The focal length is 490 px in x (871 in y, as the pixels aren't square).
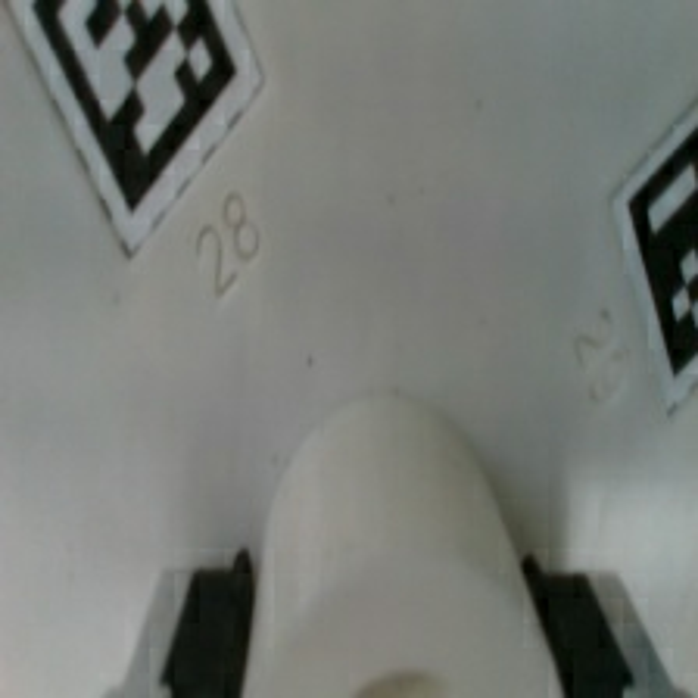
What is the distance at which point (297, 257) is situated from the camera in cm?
8.2

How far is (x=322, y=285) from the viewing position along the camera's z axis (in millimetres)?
83

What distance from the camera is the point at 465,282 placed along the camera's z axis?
0.08m

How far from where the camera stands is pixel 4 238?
0.08 meters

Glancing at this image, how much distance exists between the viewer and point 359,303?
84 mm

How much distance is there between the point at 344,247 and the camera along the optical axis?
82 mm

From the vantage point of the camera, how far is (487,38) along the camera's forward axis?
0.08 m
